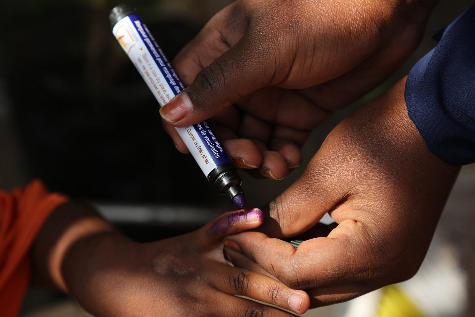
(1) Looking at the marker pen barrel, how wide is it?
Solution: 1.4 centimetres.
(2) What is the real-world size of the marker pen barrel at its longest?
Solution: 12.0 centimetres.
